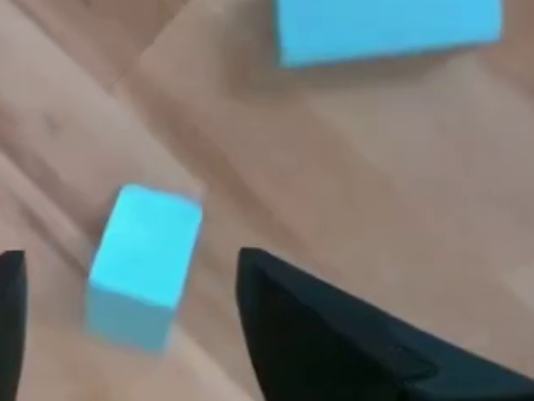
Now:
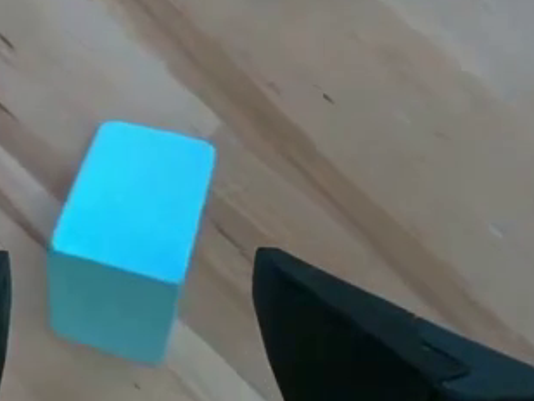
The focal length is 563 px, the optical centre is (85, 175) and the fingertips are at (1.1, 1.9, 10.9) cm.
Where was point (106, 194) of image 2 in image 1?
[126, 239]
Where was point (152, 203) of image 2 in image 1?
[158, 250]
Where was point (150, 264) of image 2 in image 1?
[155, 291]
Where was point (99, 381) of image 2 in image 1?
[119, 365]
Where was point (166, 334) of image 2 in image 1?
[165, 338]
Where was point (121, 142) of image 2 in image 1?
[137, 201]
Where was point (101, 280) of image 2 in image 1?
[122, 302]
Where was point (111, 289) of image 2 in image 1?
[129, 309]
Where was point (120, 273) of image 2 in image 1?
[134, 297]
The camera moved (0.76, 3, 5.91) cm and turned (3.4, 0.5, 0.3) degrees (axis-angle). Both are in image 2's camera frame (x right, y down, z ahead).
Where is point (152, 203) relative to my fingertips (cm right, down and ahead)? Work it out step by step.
Match in image 1: (158, 250)
Lens distortion: small
Corrected for the turn = (158, 250) rotated by (-3.4, -0.5, -0.3) degrees = (154, 284)
Shift in y = 284 - 203 = 81 px
Pixels from centre = 284 - 175 = 109 px
Depth = (focal length * move down - pixels from centre * move ahead) / shift = (563 * 3 - 109 * 5.91) / 81 = (1689 - 644.19) / 81 = 1044.81 / 81 = 12.9 cm
Right of the camera = (x - centre x) * depth / focal length = (152 - 85) * 12.9 / 563 = 1.5 cm
Down from the camera = (y - centre y) * depth / focal length = (203 - 175) * 12.9 / 563 = 0.6 cm
From the fingertips = (right, down, depth) - fingertips = (1.5, 0.6, 12.9) - (1.1, 1.9, 10.9) = (0.4, -1.3, 2.0) cm
Is that point where the fingertips would close? no
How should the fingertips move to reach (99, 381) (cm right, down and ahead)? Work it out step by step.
Match in image 1: (119, 365)
Lens distortion: small
Corrected for the turn = (119, 365) rotated by (-3.4, -0.5, -0.3) degrees = (116, 403)
Shift in y = 403 - 381 = 22 px
Pixels from centre = 403 - 175 = 228 px
Depth = (focal length * move down - pixels from centre * move ahead) / shift = (563 * 3 - 228 * 5.91) / 22 = (1689 - 1347.48) / 22 = 341.52 / 22 = 15.5 cm
Right of the camera = (x - centre x) * depth / focal length = (99 - 85) * 15.5 / 563 = 0.4 cm
Down from the camera = (y - centre y) * depth / focal length = (381 - 175) * 15.5 / 563 = 5.7 cm
From the fingertips = (right, down, depth) - fingertips = (0.4, 5.7, 15.5) - (1.1, 1.9, 10.9) = (-0.7, 3.8, 4.6) cm
Is that point where the fingertips would close? no
